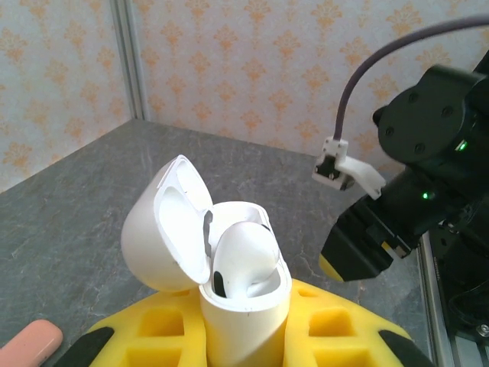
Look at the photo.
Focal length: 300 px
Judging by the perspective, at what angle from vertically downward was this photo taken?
55 degrees
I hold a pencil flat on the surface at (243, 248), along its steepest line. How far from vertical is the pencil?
48 degrees
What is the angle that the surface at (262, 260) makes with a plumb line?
26 degrees
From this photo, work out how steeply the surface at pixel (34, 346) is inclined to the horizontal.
6 degrees
